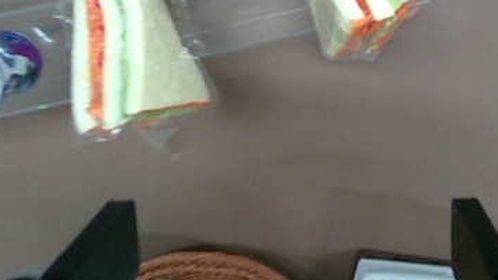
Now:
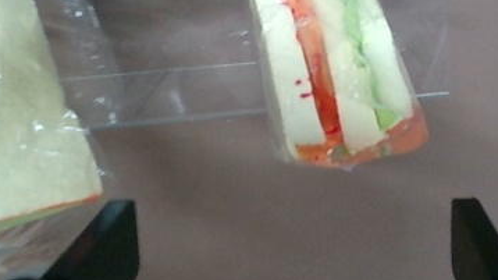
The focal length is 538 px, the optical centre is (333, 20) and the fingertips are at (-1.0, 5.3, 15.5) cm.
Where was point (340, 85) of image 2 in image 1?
out of view
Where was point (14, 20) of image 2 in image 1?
out of view
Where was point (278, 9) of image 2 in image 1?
out of view
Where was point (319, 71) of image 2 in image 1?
out of view
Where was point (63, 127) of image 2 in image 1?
[185, 55]
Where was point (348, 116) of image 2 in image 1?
[373, 4]
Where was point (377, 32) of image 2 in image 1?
out of view
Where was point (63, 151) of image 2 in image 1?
[189, 69]
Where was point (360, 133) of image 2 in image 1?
[382, 12]
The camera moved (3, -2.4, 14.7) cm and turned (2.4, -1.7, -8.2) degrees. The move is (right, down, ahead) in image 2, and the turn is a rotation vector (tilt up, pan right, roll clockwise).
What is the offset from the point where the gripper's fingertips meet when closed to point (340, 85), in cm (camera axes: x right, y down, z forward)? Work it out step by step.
In image 1: out of view, so can't triangulate
Depth by eye ≈ 19.0 cm
Right of the camera = (x - centre x) · depth / focal length = (340 - 333) · 19.0 / 538 = 0.2 cm
Down from the camera = (y - centre y) · depth / focal length = (85 - 20) · 19.0 / 538 = 2.3 cm
Offset = (right, down, depth) - fingertips = (0.2, 2.3, 19.0) - (-1.0, 5.3, 15.5) = (1.2, -3.0, 3.5) cm
Between the fingers? no
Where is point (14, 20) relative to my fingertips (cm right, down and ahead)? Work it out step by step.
In image 1: out of view, so can't triangulate
Depth by eye ≈ 24.6 cm
Right of the camera = (x - centre x) · depth / focal length = (14 - 333) · 24.6 / 538 = -14.6 cm
Down from the camera = (y - centre y) · depth / focal length = (20 - 20) · 24.6 / 538 = 0.0 cm
Offset = (right, down, depth) - fingertips = (-14.6, 0.0, 24.6) - (-1.0, 5.3, 15.5) = (-13.6, -5.3, 9.1) cm
Between the fingers? no
